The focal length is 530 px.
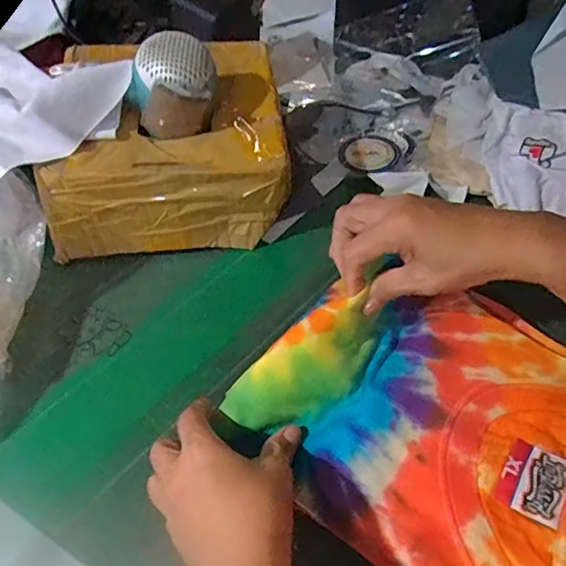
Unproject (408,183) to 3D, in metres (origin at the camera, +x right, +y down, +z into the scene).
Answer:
(0.138, -0.109, 0.587)

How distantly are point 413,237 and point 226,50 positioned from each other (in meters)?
0.356

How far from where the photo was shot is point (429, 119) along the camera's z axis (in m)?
0.660

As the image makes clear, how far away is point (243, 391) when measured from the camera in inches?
14.98

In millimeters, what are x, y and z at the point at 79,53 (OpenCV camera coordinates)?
(-216, -244, 565)

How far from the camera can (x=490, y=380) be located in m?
0.403

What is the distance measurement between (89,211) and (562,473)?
42.1cm

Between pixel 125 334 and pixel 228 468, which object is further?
pixel 125 334

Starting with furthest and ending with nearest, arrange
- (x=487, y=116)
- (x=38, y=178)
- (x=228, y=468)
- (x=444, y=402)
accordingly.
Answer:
(x=487, y=116) > (x=38, y=178) > (x=444, y=402) > (x=228, y=468)

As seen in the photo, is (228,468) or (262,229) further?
(262,229)

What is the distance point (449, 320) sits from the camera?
433 mm

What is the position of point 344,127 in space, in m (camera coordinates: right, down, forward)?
(0.077, -0.194, 0.665)

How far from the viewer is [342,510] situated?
1.137 feet

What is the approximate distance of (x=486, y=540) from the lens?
333mm

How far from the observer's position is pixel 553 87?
0.694 metres

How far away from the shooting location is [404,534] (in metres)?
0.338

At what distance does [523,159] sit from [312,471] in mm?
392

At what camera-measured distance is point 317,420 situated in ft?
1.242

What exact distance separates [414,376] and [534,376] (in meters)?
0.096

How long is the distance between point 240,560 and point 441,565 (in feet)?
0.471

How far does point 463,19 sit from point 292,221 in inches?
14.49

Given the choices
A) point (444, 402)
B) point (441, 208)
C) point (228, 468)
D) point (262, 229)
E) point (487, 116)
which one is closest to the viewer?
point (228, 468)

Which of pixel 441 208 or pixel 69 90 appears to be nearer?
pixel 441 208
